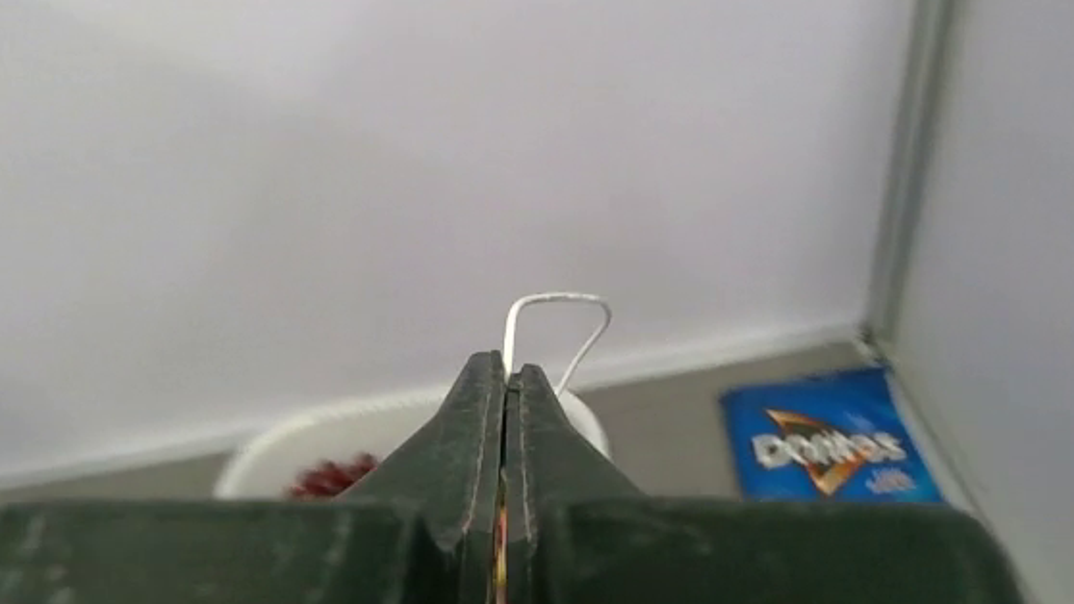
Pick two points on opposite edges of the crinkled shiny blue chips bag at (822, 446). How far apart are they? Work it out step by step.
Real size ≈ 16.7 cm
Edges: (736, 460), (907, 433)
Size in the image = √((907 - 736)² + (460 - 433)²) = 173 px
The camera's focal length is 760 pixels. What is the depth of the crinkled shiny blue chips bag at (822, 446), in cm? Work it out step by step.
Depth = focal length × real size / size in the image = 760 × 16.7 / 173 = 73.4 cm
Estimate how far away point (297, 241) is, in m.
0.757
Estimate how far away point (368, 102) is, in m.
0.666
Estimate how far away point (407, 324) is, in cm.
83.7
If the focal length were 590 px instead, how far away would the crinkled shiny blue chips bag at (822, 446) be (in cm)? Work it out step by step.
Depth = focal length × real size / size in the image = 590 × 16.7 / 173 = 57.0 cm
